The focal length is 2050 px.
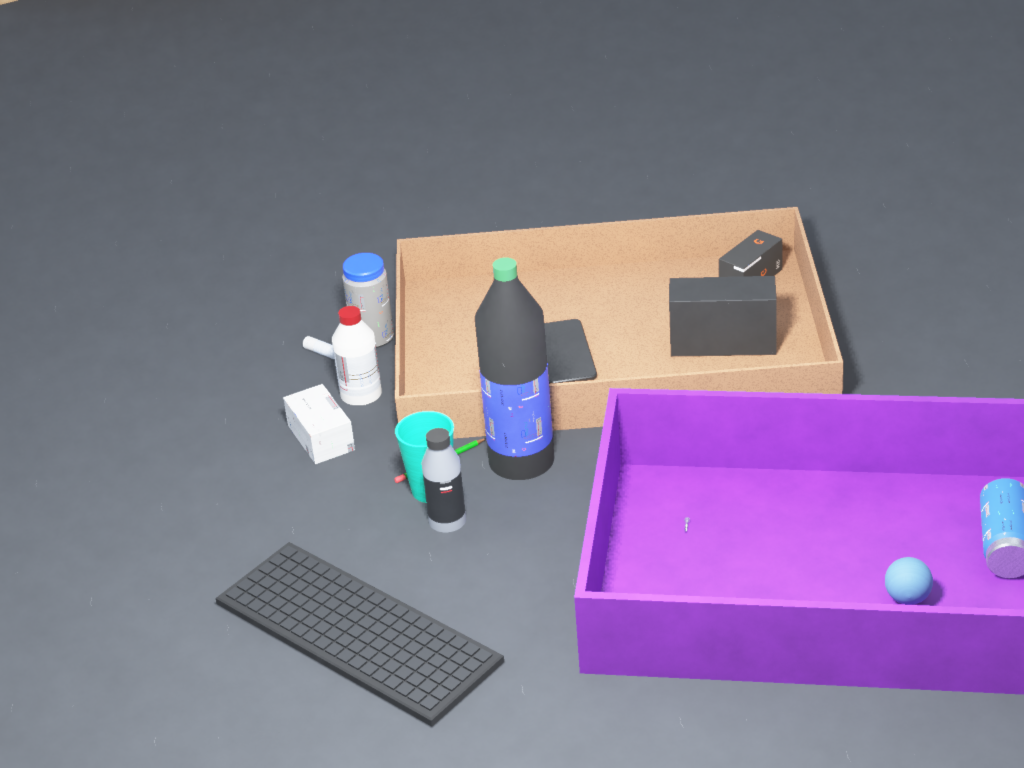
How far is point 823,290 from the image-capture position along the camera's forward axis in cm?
300.4

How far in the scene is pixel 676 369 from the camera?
2867 mm

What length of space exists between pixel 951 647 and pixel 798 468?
433 millimetres

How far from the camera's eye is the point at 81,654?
2486 millimetres

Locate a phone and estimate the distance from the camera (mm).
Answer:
(568, 352), 2904 mm

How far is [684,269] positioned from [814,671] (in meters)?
0.885

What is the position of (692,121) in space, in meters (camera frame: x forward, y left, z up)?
(3.436, -0.303, 0.441)

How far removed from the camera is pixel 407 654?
2422mm

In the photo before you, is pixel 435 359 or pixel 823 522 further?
pixel 435 359

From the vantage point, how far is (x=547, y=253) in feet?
10.101

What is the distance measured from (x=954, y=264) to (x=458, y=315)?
29.10 inches

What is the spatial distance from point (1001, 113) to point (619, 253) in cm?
75.7

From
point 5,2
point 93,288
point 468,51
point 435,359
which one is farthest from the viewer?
point 5,2

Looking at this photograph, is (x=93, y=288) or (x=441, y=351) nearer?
(x=441, y=351)

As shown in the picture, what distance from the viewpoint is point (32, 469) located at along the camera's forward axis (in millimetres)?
2791

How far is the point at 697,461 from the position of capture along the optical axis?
2.684 meters

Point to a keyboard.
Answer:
[361, 633]

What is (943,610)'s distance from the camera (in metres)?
2.269

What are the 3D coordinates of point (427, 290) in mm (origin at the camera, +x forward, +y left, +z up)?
(3073, 127, 140)
